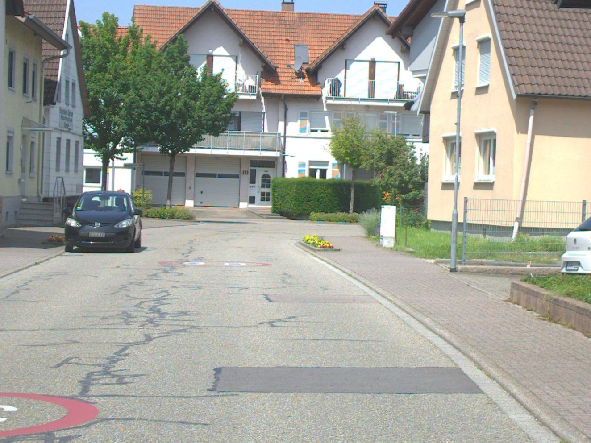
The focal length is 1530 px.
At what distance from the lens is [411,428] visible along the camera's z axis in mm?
10124

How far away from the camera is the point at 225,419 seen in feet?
34.2

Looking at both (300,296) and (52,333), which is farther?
(300,296)

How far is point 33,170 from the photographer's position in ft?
165

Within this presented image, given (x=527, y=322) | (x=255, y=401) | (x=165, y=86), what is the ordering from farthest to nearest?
1. (x=165, y=86)
2. (x=527, y=322)
3. (x=255, y=401)

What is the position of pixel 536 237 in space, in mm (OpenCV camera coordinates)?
(6374, 420, 40562)

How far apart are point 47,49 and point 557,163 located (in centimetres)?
1965

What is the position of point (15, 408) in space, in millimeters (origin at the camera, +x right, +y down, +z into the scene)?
(-1969, 1308, 10746)

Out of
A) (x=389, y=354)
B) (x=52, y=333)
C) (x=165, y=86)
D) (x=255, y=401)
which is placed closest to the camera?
(x=255, y=401)

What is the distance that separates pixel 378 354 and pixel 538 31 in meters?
29.5

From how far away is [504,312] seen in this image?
62.4ft

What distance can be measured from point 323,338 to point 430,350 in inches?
60.0

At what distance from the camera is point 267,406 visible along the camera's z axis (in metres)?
10.9

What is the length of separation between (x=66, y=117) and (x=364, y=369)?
44.6 m

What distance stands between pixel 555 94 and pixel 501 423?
3202 cm

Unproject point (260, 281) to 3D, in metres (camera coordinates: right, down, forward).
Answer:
(-0.58, 1.00, 25.65)

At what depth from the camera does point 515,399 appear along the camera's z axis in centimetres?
1145

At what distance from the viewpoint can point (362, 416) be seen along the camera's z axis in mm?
10568

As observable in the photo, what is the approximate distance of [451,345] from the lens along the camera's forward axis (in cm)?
1527

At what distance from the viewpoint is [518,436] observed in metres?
9.75

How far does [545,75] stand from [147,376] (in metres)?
30.4

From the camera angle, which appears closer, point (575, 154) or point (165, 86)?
point (575, 154)

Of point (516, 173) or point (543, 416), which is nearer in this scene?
point (543, 416)
